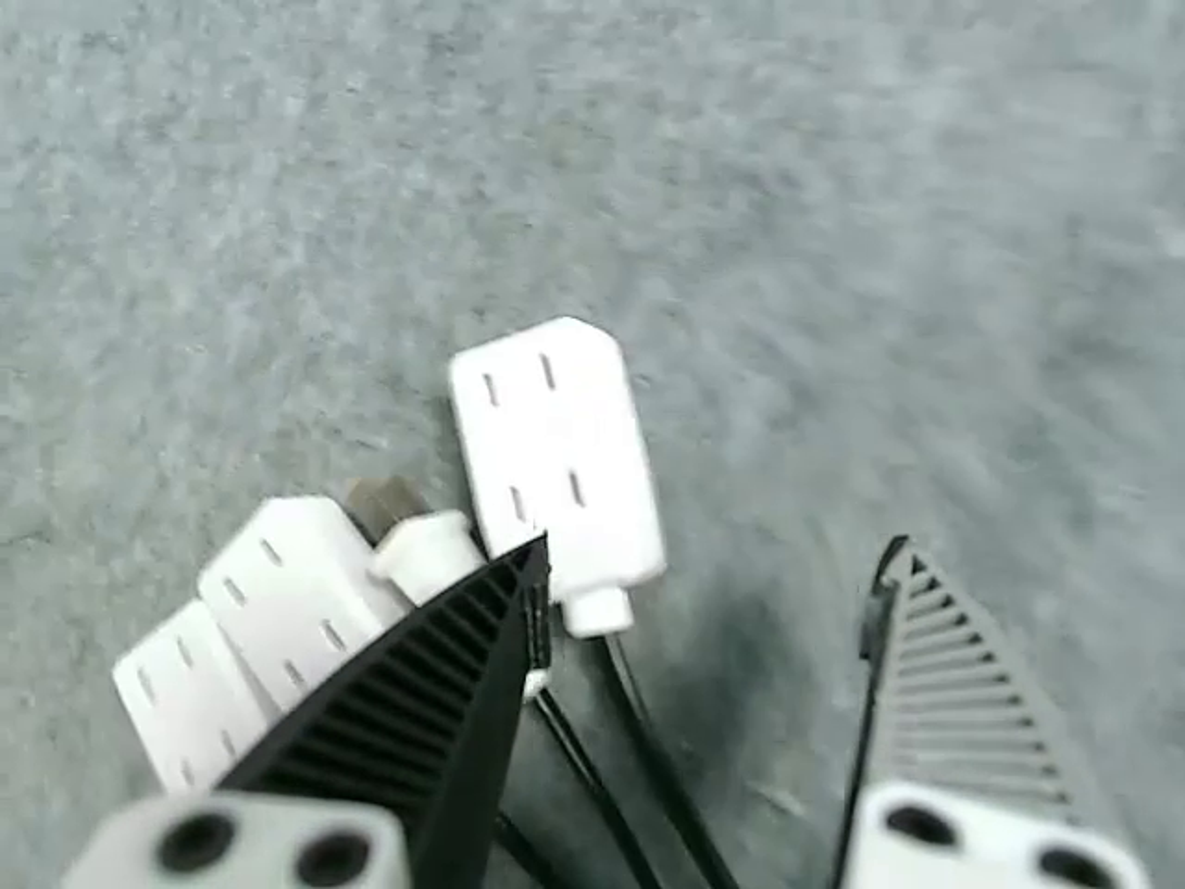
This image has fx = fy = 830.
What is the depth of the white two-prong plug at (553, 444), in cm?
15.2
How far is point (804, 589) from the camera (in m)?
0.15
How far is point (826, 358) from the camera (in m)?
0.15
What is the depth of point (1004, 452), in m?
0.14
